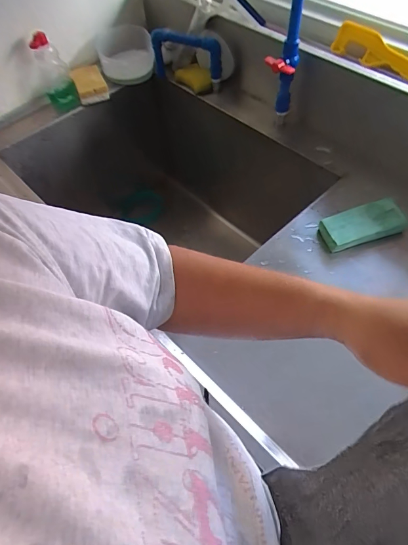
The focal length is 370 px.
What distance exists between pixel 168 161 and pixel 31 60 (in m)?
0.447

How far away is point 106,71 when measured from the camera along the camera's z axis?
931 millimetres

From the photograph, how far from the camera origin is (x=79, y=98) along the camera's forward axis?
908 millimetres

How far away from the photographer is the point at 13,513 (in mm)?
162

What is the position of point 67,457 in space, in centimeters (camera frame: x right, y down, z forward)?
(-6.9, 9.3, 18.8)

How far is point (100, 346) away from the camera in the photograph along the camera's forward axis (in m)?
0.227

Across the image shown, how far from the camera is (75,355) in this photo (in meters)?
0.211

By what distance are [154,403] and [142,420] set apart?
0.014m

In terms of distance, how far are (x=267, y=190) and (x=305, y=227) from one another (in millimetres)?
434

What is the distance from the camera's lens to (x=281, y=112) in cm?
81.8

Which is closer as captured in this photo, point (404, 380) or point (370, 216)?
point (404, 380)

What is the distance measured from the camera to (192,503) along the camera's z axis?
0.217 metres

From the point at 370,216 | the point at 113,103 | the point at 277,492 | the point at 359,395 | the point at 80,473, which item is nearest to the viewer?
the point at 80,473

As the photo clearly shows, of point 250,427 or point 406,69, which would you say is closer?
point 250,427

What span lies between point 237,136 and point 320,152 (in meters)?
0.264

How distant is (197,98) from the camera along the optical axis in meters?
0.930

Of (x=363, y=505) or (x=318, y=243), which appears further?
(x=318, y=243)

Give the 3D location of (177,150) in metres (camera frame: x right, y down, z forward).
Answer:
(-0.080, -0.367, 1.125)

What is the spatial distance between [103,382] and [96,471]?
0.153ft

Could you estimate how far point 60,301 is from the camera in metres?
0.223

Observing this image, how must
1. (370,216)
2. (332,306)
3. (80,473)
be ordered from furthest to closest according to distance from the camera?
(370,216) → (332,306) → (80,473)

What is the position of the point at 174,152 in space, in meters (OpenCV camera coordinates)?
(-0.089, -0.366, 1.135)

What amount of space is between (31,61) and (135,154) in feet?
1.209
